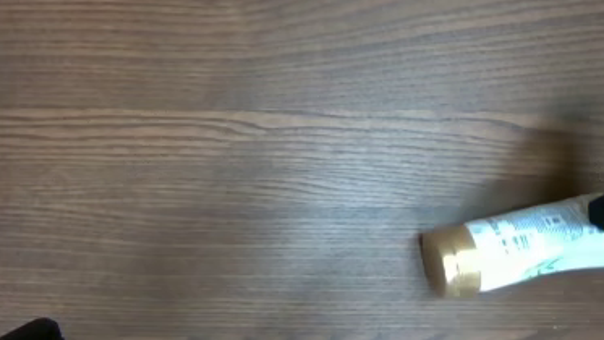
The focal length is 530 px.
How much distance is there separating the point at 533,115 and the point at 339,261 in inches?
7.45

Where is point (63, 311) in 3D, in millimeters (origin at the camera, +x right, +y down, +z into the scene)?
(-166, 99, 379)

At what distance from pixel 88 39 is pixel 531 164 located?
0.35 m

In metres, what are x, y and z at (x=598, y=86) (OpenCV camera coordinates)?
(0.237, -0.067, 0.405)

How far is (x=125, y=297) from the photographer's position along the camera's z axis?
0.38 meters

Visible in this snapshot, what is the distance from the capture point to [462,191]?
39.3cm

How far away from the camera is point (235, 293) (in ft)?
1.25

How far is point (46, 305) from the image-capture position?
37.9 centimetres

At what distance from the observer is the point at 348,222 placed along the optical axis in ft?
1.27

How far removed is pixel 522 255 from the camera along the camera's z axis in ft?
1.13

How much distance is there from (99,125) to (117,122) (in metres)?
0.01

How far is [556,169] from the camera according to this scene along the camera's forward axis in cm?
39.6

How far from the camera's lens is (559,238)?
0.35 metres

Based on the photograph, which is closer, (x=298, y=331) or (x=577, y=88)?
(x=298, y=331)

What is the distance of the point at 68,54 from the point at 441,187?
29.6cm

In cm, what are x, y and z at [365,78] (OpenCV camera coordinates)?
(4.9, -7.0, 40.2)

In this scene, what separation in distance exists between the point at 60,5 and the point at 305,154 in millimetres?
217

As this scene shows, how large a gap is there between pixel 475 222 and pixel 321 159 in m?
0.12

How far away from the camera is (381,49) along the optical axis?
0.41 m
